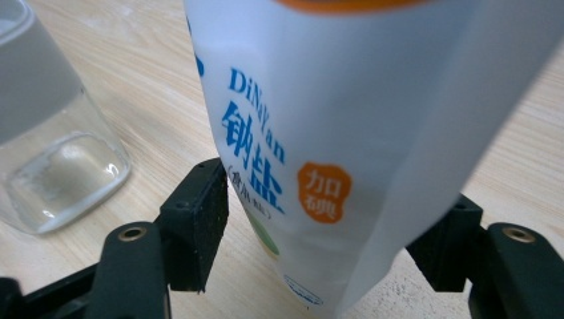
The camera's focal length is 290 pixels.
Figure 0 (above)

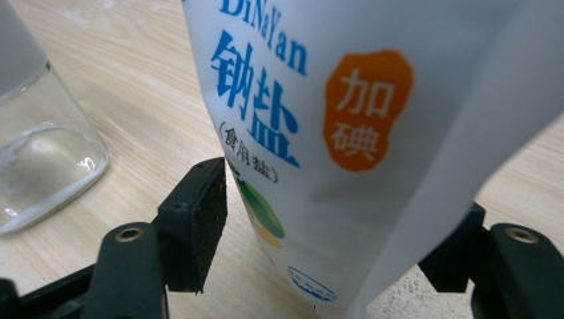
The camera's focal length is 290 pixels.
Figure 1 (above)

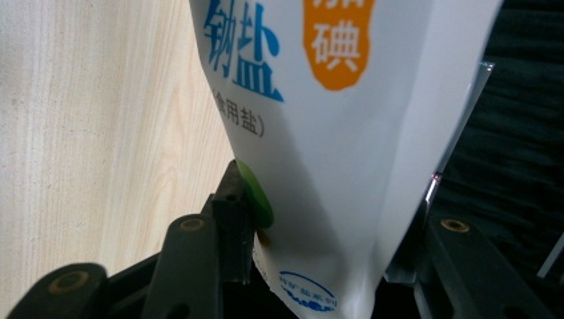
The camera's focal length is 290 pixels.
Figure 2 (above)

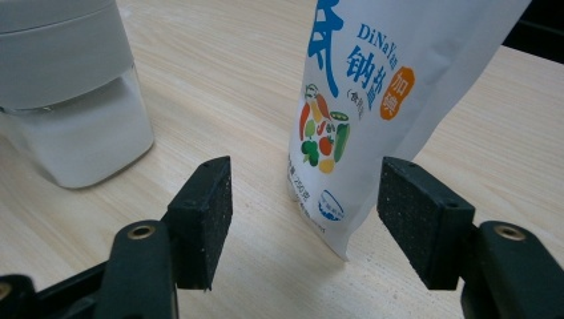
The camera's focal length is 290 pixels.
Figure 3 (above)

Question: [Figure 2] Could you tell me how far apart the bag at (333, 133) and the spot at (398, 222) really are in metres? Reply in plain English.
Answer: They're about 0.028 m apart.

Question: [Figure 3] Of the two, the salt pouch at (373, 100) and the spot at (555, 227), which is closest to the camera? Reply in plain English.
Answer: The salt pouch at (373, 100).

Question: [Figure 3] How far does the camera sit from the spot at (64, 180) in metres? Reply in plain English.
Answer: 0.175 m, roughly.

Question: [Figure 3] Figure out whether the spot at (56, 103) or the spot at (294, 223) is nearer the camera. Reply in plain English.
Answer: The spot at (56, 103).

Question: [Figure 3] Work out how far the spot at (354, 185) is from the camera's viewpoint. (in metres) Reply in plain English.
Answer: Roughly 0.124 m from the viewpoint.

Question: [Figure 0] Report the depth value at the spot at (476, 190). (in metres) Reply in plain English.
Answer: I'd say 0.186 m.

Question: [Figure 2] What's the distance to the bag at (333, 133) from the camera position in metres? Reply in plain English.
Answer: Approximately 0.061 m.

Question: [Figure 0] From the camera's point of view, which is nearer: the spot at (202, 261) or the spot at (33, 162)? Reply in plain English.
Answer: The spot at (202, 261) is nearer.

